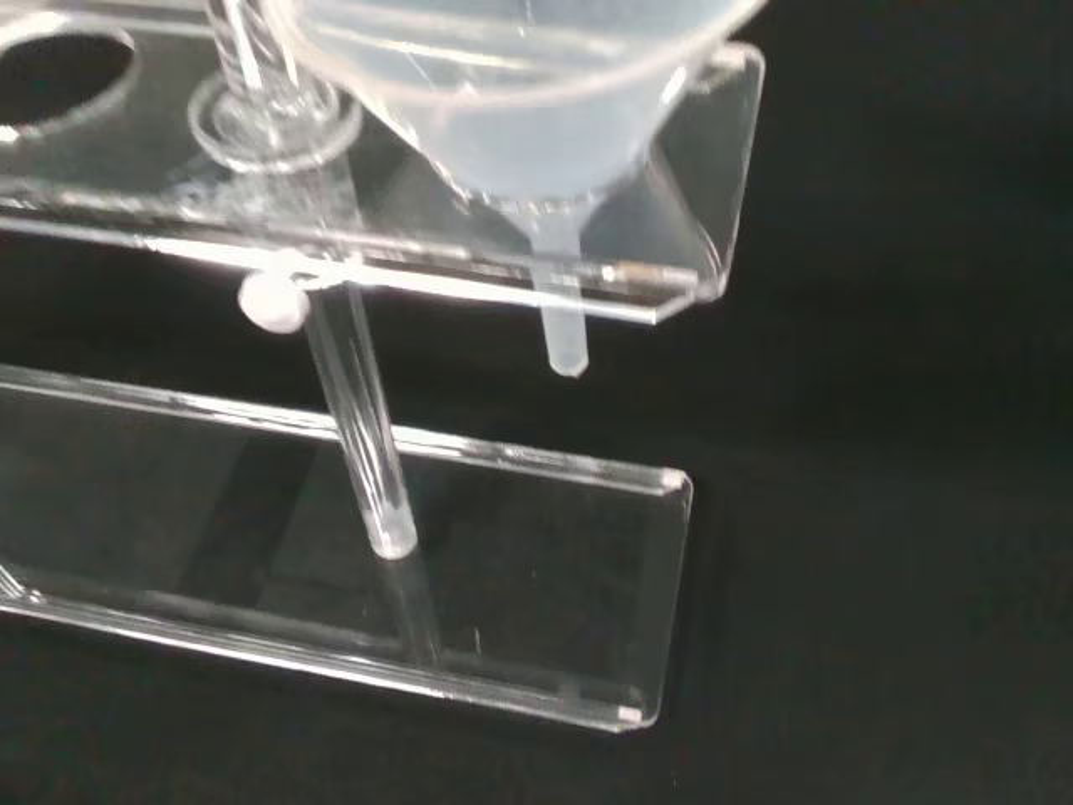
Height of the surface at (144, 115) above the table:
7 in.
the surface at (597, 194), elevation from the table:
7 in.
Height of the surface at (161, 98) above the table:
7 in.
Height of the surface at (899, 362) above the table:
0 in.
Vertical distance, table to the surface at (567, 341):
5 in.
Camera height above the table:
12 in.
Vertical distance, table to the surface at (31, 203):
7 in.
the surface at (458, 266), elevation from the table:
7 in.
